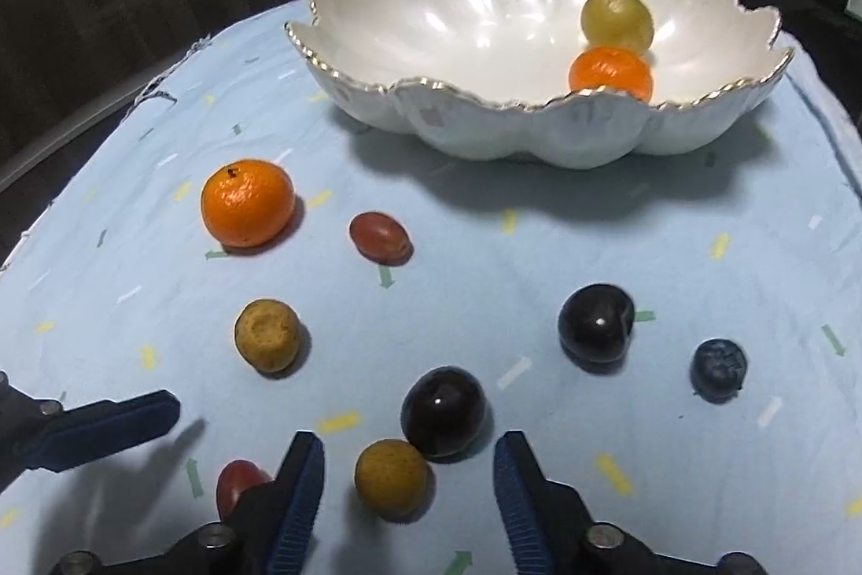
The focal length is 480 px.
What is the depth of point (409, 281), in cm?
19.5
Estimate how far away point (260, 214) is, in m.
0.208
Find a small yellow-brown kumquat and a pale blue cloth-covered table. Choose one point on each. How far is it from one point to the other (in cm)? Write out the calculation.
Small yellow-brown kumquat: at (391, 477), depth ≈ 13.2 cm
Pale blue cloth-covered table: at (754, 480), depth ≈ 12.1 cm
Offset across the image ≈ 11.8 cm
Depth offset = 13.2 - 12.1 = 1.1 cm
Total distance = √(offset across the image² + depth offset²) = √(11.8² + 1.1²) = 11.9 cm
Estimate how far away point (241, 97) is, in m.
0.323
